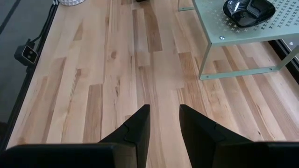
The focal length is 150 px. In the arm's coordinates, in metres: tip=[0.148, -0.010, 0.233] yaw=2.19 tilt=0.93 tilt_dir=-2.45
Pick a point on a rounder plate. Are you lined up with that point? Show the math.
Rounder plate: pixel (249, 11)
Going straight down, the gripper lands at: (169, 155)
Error right in the picture: about 0.166 m
Error up in the picture: about 0.230 m
Picture right, in the arm's axes = (cos(yaw), sin(yaw)) = (cos(2.19), sin(2.19)) = (-0.580, 0.814)
Picture up, in the arm's axes = (-sin(yaw), cos(yaw)) = (-0.814, -0.580)
Move = error right * picture right + error up * picture up = 0.166 * (-0.580, 0.814) + 0.230 * (-0.814, -0.580) = (-0.283, 0.002) m
New position = tip + move = (0.148, -0.010) + (-0.283, 0.002) = (-0.135, -0.008) m
Length of the move = sqrt((-0.283)^2 + 0.002^2) = 0.283 m
Lined up (within 0.02 m)? 0.283 >= 0.02, so no
